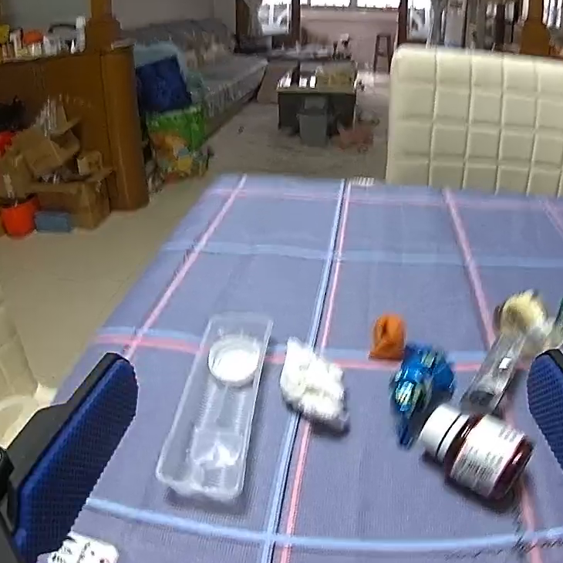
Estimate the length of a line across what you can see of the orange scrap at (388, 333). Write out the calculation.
Physical span: about 4.1 cm
Endpoints: (385, 362), (391, 314)
Span in the image = sqrt((391 - 385)^2 + (362 - 314)^2) = 48 px
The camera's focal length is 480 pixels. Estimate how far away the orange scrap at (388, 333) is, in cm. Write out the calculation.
Depth = focal length * physical span / span in the image = 480 * 4.1 / 48 = 41.0 cm
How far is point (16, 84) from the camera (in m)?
2.110
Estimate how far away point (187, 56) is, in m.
4.316
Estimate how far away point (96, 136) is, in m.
2.242
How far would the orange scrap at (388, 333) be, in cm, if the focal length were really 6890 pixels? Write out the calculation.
Depth = focal length * physical span / span in the image = 6890 * 4.1 / 48 = 588.5 cm
